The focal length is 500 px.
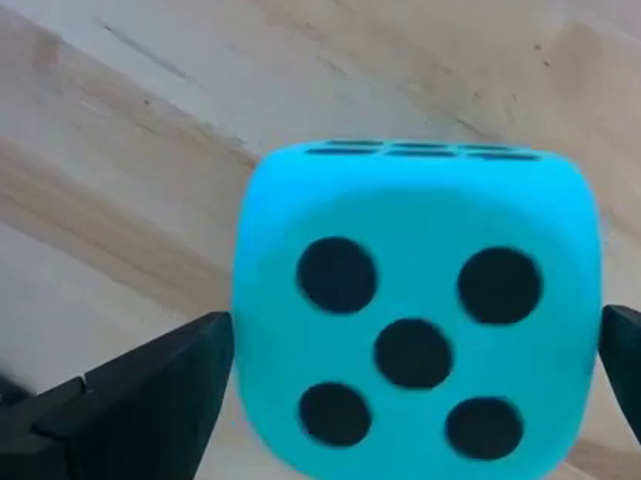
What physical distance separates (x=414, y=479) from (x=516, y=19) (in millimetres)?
138

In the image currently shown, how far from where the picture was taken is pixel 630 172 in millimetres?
158

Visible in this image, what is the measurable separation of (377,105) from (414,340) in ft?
0.307

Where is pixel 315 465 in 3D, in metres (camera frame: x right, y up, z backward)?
(-0.001, -0.052, -0.116)

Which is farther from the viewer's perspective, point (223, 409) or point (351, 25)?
point (223, 409)

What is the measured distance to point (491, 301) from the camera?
101mm

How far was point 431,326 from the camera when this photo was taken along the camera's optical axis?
0.105 m

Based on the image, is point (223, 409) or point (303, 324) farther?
point (223, 409)

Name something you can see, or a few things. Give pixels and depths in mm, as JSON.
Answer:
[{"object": "teal die", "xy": [414, 340], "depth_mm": 106}]

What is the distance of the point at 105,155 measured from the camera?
19.8cm

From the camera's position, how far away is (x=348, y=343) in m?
0.108

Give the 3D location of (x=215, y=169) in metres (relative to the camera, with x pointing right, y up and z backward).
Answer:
(-0.037, 0.026, -0.190)

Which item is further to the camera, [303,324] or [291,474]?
[291,474]

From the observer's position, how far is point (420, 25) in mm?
163

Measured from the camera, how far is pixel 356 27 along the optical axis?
16.7cm

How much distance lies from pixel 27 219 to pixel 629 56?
0.740ft

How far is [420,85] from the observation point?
0.167 metres

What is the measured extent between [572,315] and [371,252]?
44 mm
